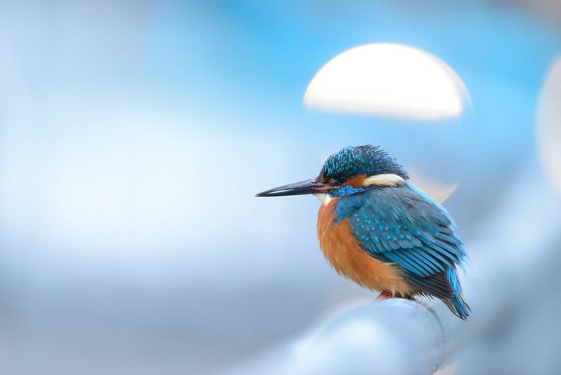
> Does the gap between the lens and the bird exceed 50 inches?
Nope
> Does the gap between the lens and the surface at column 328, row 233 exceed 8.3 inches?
Yep
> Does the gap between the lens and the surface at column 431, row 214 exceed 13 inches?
Yep
